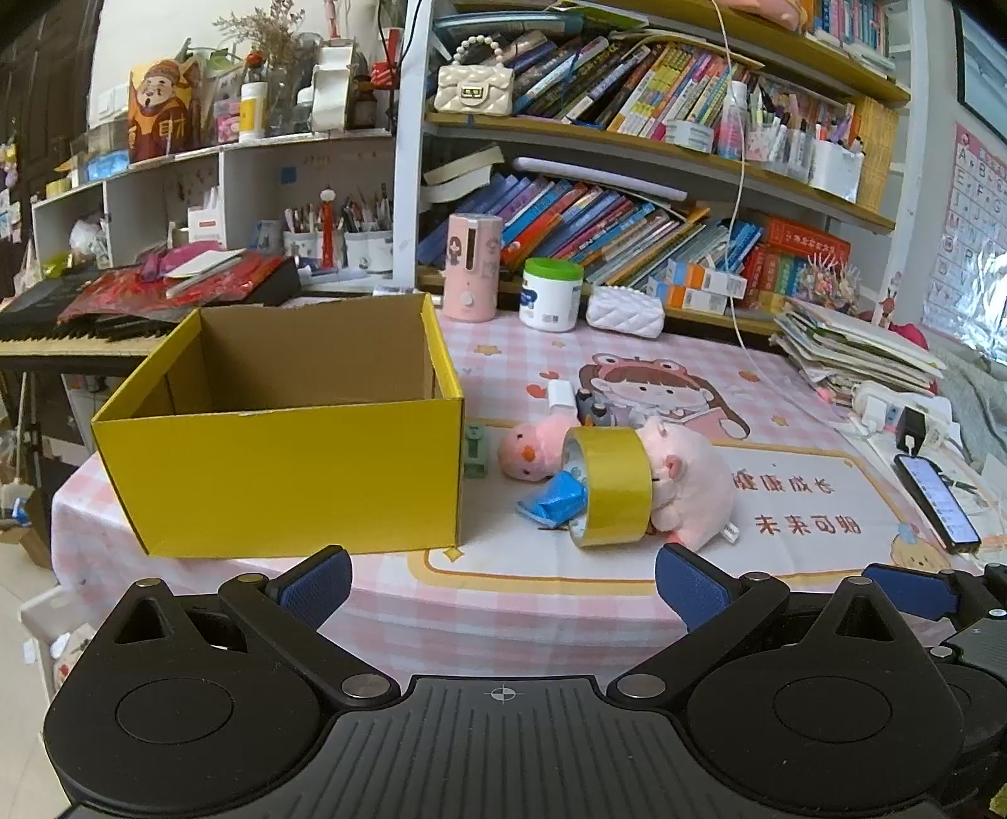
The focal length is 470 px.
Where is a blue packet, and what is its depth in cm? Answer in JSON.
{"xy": [554, 501], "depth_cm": 34.7}
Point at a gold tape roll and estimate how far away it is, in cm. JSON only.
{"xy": [614, 486], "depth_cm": 29.8}
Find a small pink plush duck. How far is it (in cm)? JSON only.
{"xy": [526, 451], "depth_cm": 38.5}
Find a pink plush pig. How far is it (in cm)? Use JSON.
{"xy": [690, 482], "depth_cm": 31.6}
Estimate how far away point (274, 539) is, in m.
0.291
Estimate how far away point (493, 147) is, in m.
0.731
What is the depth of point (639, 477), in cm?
30.1
